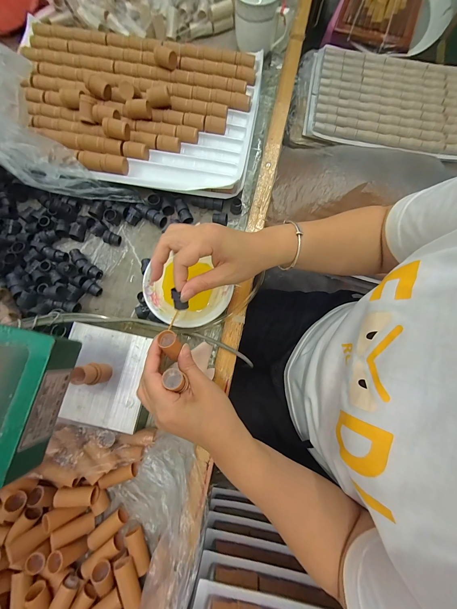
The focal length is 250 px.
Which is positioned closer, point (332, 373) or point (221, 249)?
point (221, 249)

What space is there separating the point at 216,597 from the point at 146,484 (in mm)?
146

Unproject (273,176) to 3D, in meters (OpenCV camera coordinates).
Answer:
(0.077, -0.221, 0.427)

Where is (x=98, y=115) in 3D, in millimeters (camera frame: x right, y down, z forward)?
(-204, -297, 390)

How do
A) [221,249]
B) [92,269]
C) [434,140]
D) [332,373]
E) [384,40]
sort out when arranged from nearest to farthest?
1. [221,249]
2. [332,373]
3. [92,269]
4. [434,140]
5. [384,40]

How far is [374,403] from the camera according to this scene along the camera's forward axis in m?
0.210

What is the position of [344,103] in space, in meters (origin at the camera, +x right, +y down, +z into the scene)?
(0.324, -0.561, 0.693)

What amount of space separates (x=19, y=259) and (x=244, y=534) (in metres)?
0.563

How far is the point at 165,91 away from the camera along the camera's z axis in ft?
1.303

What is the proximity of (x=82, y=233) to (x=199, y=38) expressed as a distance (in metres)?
0.483

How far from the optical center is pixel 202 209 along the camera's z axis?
0.434m

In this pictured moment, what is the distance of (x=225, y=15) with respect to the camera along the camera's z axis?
19.67 inches

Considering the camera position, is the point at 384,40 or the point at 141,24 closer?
the point at 141,24

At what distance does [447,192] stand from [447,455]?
0.747ft

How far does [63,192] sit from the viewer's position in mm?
366

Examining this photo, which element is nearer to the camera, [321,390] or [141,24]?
[321,390]

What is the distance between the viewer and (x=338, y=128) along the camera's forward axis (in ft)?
2.219

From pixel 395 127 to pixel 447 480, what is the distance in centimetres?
85.3

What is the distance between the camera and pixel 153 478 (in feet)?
1.126

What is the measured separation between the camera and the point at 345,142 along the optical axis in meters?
0.682

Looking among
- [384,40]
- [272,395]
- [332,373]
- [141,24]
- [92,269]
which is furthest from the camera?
[384,40]

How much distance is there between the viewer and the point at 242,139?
42.7 centimetres

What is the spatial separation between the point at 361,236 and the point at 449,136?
26.20 inches
